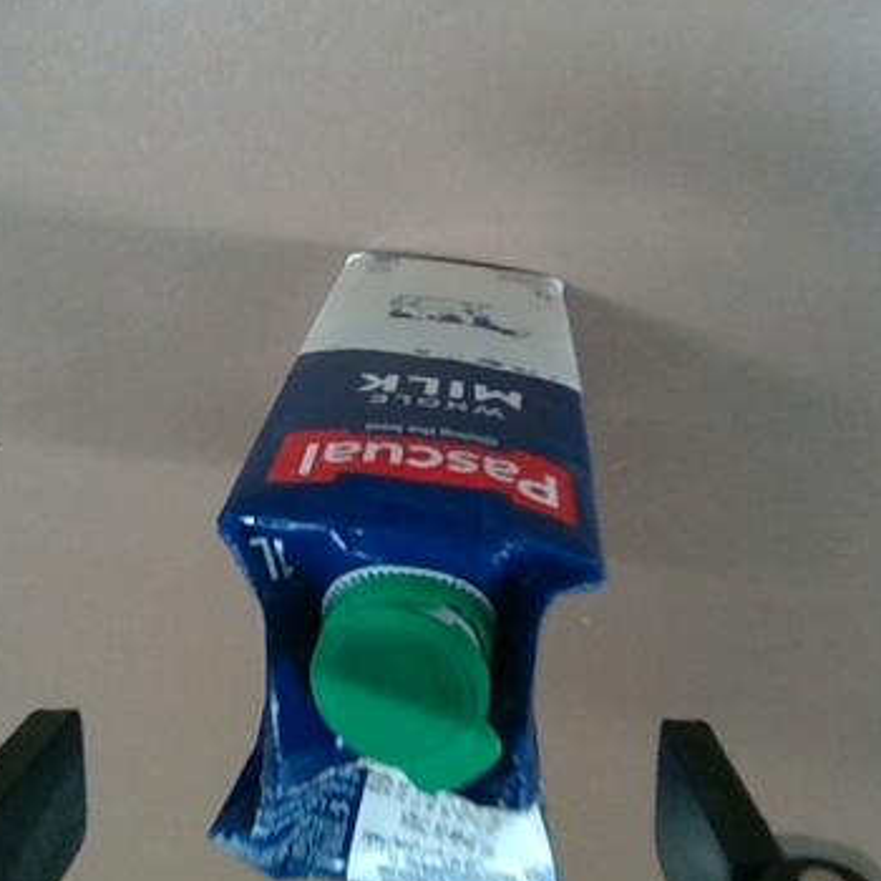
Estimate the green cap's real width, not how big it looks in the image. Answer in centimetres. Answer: About 2.9 centimetres.
